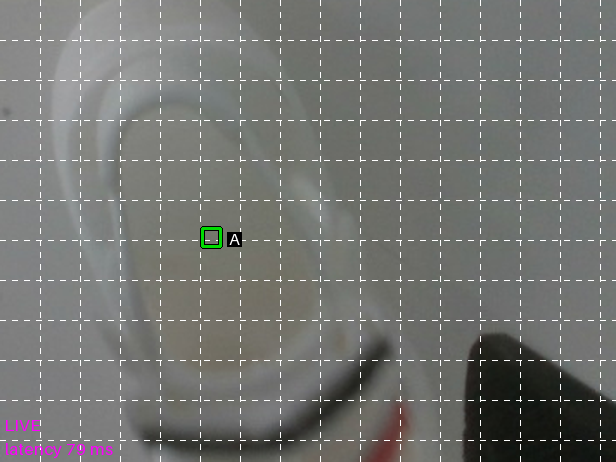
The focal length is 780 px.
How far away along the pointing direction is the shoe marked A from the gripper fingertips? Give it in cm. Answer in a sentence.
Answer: It's 4.9 centimetres.
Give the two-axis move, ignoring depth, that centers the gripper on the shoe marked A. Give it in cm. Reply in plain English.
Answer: Needs 0.5 centimetres left and 0.4 centimetres up to point at the shoe marked A.
